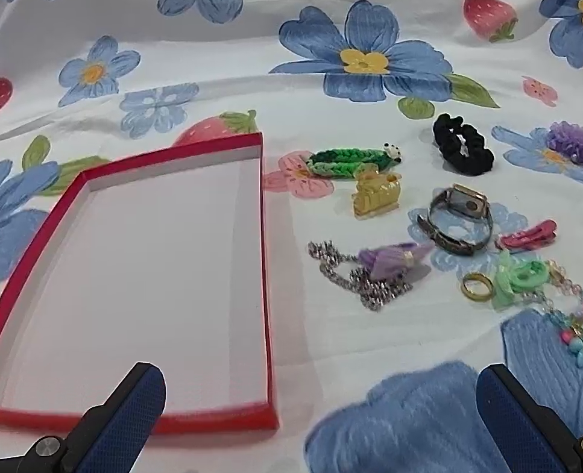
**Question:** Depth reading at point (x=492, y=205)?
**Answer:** 29.7 centimeters

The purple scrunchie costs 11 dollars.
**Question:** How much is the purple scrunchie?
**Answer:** 11 dollars

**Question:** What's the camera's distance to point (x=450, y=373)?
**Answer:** 16.0 centimeters

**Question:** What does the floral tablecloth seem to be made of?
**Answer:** fabric

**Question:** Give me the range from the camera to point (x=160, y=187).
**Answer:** 36.2 centimeters

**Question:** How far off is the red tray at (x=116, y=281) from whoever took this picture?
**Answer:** 26.5 centimeters

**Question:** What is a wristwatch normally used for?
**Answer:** telling the time

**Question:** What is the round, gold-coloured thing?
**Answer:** a ring

